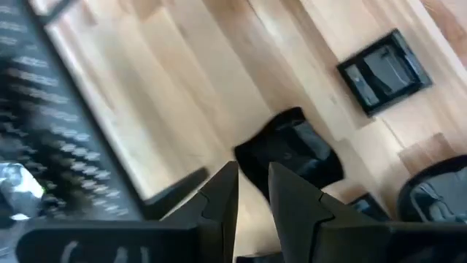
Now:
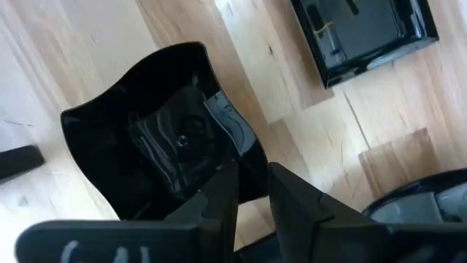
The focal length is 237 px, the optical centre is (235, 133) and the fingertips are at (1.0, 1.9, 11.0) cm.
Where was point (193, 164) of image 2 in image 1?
[295, 168]
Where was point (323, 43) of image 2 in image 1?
[363, 92]
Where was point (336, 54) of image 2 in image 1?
[372, 97]
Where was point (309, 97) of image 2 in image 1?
[360, 123]
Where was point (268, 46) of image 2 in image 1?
[331, 98]
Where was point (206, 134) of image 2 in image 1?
[302, 151]
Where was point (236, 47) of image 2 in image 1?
[313, 101]
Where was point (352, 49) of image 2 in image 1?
[381, 93]
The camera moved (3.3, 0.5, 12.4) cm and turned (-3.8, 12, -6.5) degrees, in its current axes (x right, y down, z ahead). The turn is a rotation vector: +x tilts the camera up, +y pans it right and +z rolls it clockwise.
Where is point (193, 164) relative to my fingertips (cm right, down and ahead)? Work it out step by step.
Same point in image 1: (295, 168)
Lens distortion: small
With the camera's turn undone = (295, 168) rotated by (3.8, -12, 6.5) degrees = (241, 155)
Disparity in x = 241 - 193 = 48 px
Pixels from centre = 241 - 235 = 6 px
Depth = (focal length · move right - pixels from centre · move ahead) / disparity = (237 · 3.3 - 6 · 12.4) / 48 = (782.1 - 74.4) / 48 = 707.7 / 48 = 14.7 cm
Right of the camera = (x - centre x) · depth / focal length = (193 - 235) · 14.7 / 237 = -2.6 cm
Down from the camera = (y - centre y) · depth / focal length = (164 - 133) · 14.7 / 237 = 1.9 cm
Offset = (right, down, depth) - fingertips = (-2.6, 1.9, 14.7) - (1.0, 1.9, 11.0) = (-3.6, 0.0, 3.7) cm
Between the fingers? no
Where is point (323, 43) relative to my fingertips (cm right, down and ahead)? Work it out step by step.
Same point in image 1: (363, 92)
Lens distortion: small
With the camera's turn undone = (363, 92) rotated by (3.8, -12, 6.5) degrees = (310, 91)
Disparity in y = 91 - 43 = 48 px
Pixels from centre = 91 - 133 = -42 px
Depth = (focal length · move down - pixels from centre · move ahead) / disparity = (237 · 0.5 - (-42) · 12.4) / 48 = (118.5 - (-520.8)) / 48 = 639.3 / 48 = 13.3 cm
Right of the camera = (x - centre x) · depth / focal length = (323 - 235) · 13.3 / 237 = 4.9 cm
Down from the camera = (y - centre y) · depth / focal length = (43 - 133) · 13.3 / 237 = -5.1 cm
Offset = (right, down, depth) - fingertips = (4.9, -5.1, 13.3) - (1.0, 1.9, 11.0) = (3.9, -7.0, 2.3) cm
Between the fingers? no
